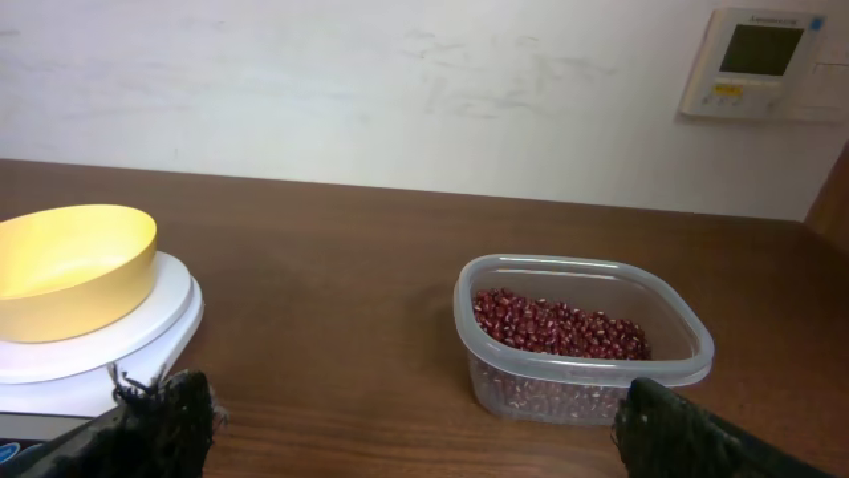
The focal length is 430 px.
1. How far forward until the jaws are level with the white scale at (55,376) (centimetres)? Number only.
13.0
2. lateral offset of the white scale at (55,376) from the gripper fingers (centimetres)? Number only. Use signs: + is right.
-22.5
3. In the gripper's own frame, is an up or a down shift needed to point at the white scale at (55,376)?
down
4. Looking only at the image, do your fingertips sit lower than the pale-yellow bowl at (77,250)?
yes
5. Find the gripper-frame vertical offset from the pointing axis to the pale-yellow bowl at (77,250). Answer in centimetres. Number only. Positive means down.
7.5
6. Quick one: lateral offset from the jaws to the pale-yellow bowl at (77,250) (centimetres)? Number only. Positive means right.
-26.8
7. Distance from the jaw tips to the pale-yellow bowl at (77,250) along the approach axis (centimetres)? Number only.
22.3
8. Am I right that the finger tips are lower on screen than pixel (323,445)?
no
